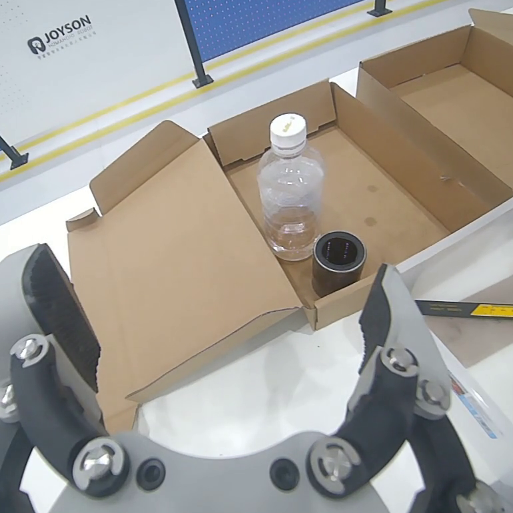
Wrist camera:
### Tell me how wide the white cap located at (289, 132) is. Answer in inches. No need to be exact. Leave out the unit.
1

